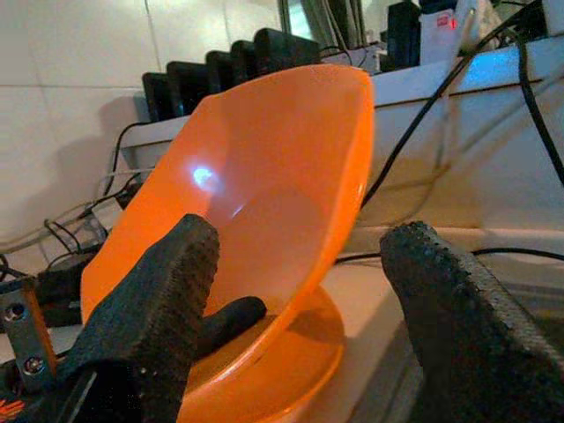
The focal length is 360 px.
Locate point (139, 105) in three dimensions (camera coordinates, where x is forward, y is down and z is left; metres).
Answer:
(0.774, -0.227, 0.316)

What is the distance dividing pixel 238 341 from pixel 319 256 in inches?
2.58

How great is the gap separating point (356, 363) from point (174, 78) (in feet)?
2.00

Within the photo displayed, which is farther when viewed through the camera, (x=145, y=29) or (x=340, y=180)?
(x=145, y=29)

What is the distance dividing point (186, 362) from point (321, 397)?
22.0cm

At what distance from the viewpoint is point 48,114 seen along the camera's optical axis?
630 mm

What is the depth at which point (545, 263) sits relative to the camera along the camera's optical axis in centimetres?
38.0

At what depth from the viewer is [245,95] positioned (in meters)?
0.25

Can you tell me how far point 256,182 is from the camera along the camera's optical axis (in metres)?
0.26

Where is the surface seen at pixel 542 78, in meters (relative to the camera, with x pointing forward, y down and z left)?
(0.326, -0.121, -0.243)

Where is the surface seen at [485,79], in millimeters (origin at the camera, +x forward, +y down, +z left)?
(357, -131, -208)

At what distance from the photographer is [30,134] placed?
1.987 feet

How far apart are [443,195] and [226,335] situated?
13.83 inches

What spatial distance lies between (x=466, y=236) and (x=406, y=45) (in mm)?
260

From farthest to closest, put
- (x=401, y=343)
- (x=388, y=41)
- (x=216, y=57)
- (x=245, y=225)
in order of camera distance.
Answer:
(x=216, y=57), (x=388, y=41), (x=401, y=343), (x=245, y=225)

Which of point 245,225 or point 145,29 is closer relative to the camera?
point 245,225

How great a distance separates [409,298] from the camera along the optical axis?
8.7cm

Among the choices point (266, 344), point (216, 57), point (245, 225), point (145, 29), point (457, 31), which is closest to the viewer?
point (266, 344)

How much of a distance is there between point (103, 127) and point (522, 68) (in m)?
0.70

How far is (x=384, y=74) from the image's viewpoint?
1.363 feet

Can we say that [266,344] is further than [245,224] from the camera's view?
No

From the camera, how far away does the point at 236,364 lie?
121 mm

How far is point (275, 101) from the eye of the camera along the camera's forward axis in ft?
0.78
